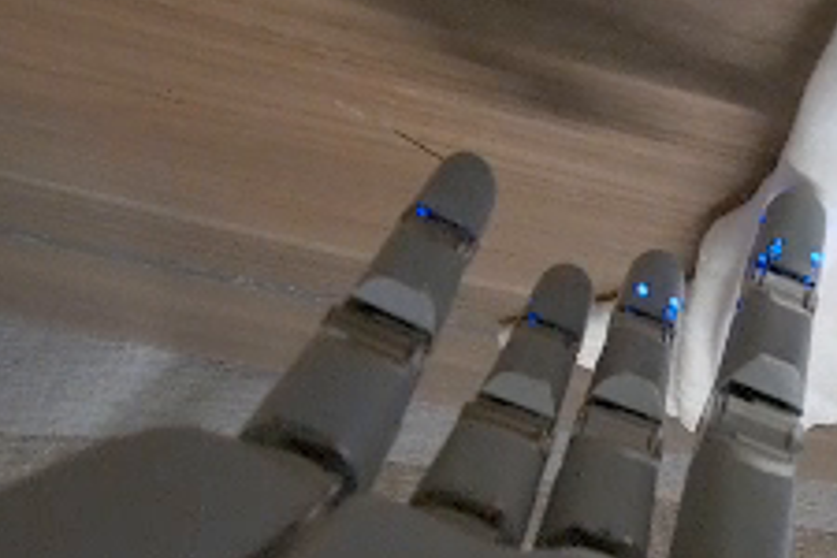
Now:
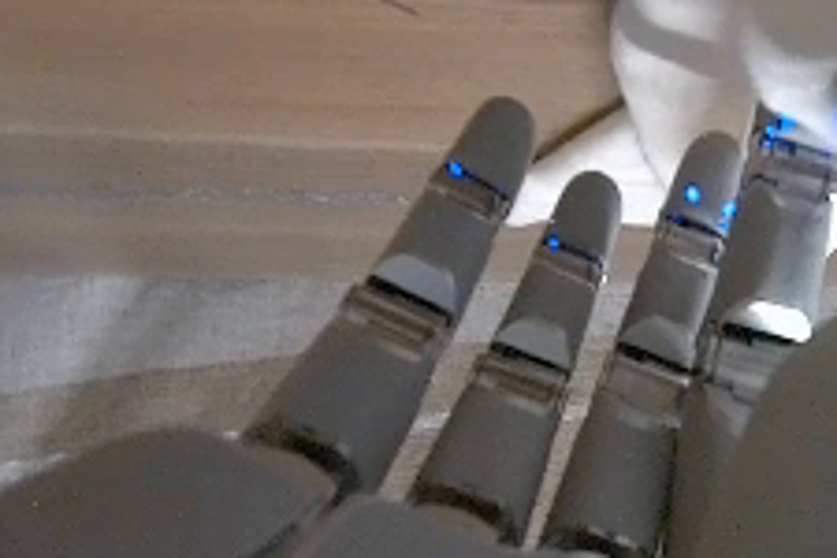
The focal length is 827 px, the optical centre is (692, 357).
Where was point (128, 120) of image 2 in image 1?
[195, 204]
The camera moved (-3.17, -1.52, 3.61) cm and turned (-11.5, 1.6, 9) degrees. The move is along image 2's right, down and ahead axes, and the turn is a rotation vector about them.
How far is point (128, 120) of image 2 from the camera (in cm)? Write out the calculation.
Same point in image 1: (195, 204)
Lens distortion: small, but non-square pixels can throw off triangulation
Depth by eye: about 26.6 cm
